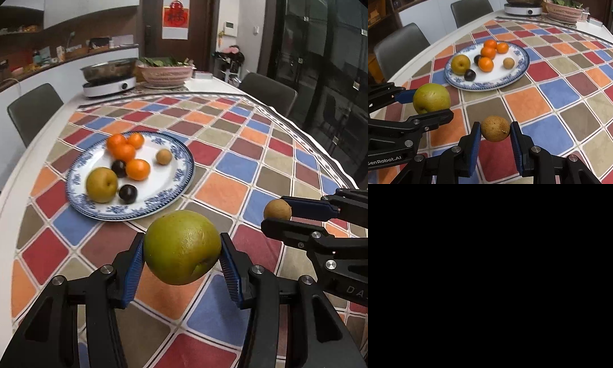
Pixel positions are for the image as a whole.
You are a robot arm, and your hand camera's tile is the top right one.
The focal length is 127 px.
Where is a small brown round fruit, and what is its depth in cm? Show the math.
Location: (495, 128)
Opposite edges: (495, 115), (495, 142)
Size in the image = 142 - 115 = 27 px
Actual size ≈ 2.4 cm
Depth = focal length · actual size / size in the image = 127 · 2.4 / 27 = 11.3 cm
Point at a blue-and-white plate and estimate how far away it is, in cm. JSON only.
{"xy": [514, 78], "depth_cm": 25.3}
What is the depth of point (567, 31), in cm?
46.6
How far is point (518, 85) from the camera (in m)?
0.26
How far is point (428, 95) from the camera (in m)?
0.12
